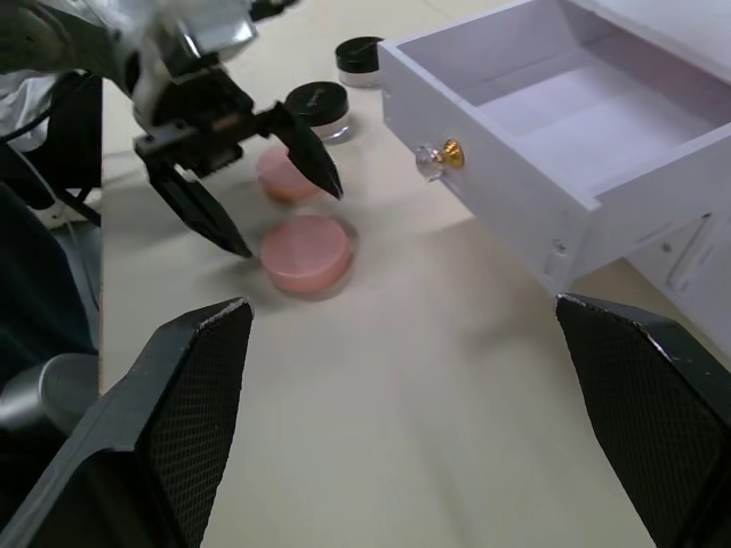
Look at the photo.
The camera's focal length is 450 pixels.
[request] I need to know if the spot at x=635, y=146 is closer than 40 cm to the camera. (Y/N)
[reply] Y
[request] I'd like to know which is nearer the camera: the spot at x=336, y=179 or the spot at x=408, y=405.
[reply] the spot at x=408, y=405
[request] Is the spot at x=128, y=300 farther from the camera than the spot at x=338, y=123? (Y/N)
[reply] N
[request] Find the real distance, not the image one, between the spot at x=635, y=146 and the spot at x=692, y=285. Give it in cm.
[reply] 7.6 cm
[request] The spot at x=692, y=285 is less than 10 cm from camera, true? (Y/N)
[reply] N
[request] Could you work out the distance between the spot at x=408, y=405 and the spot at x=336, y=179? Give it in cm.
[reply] 14.9 cm
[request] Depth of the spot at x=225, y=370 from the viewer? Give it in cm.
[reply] 8.2 cm
